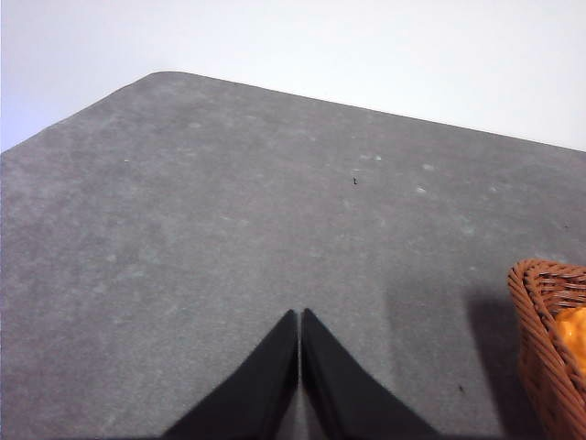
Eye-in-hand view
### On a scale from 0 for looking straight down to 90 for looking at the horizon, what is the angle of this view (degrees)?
57°

